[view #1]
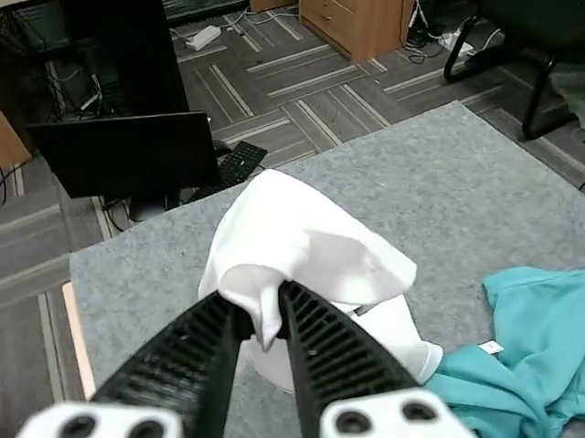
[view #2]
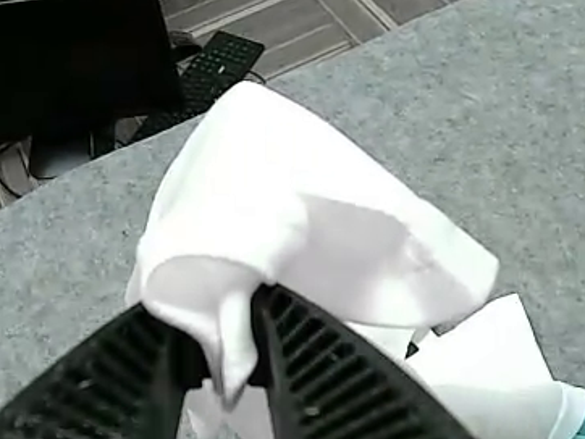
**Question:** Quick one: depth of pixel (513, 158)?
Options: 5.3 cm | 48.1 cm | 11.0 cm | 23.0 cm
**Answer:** 48.1 cm

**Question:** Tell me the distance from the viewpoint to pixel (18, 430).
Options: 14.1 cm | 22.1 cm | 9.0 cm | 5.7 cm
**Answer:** 9.0 cm

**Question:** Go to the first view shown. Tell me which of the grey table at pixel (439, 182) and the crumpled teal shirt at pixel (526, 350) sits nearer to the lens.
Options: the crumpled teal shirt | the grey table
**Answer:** the crumpled teal shirt

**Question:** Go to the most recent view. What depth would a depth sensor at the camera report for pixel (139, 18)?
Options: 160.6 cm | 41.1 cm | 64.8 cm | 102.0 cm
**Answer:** 102.0 cm

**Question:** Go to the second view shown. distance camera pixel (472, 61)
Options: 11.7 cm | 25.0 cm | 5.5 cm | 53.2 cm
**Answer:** 53.2 cm

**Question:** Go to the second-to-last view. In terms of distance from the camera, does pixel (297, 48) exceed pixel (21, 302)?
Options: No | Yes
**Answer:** Yes

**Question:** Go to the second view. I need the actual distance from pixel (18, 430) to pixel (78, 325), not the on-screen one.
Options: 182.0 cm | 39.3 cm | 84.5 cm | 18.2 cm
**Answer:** 39.3 cm

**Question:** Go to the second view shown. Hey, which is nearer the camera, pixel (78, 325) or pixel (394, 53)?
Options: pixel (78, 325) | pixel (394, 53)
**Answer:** pixel (78, 325)

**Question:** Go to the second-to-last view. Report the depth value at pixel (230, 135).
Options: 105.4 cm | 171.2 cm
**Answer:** 171.2 cm

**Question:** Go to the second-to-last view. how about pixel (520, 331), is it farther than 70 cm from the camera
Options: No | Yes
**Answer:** No

